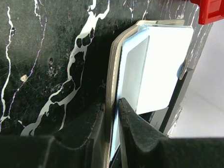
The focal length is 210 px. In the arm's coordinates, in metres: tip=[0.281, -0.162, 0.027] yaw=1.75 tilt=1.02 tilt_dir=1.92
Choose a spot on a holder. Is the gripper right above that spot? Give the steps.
Holder: at (156, 64)
Where the gripper would land: (92, 91)
Error right in the picture ~ 0.069 m
Error up in the picture ~ -0.011 m (measured parallel to the ground, though from here the point appears above the landing spot)
Picture right, in the arm's axes = (cos(yaw), sin(yaw)) = (cos(1.75), sin(1.75)) = (-0.178, 0.984)
Picture up, in the arm's axes = (-sin(yaw), cos(yaw)) = (-0.984, -0.178)
Move = error right * picture right + error up * picture up = 0.069 * (-0.178, 0.984) + (-0.011) * (-0.984, -0.178) = (-0.001, 0.070) m
Goal = tip + move = (0.281, -0.162) + (-0.001, 0.070) = (0.280, -0.092) m
Length of the move = sqrt((-0.001)**2 + 0.070**2) = 0.070 m
Lined up (within 0.02 m)? 0.070 >= 0.02, so no
